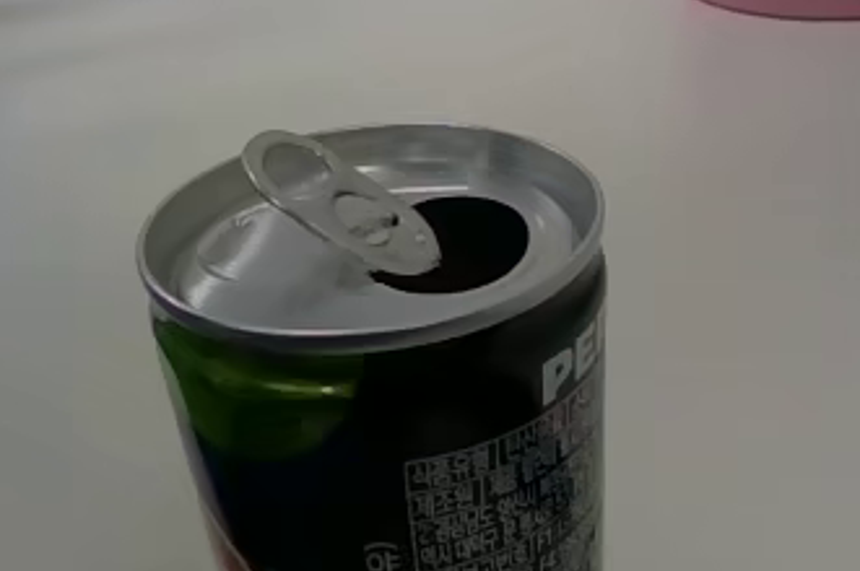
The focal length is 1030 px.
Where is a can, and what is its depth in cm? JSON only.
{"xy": [375, 504], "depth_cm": 10.4}
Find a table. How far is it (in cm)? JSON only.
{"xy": [136, 53], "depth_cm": 53.5}
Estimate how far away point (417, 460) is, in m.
0.10
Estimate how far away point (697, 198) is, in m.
0.34
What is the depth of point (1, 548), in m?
0.23
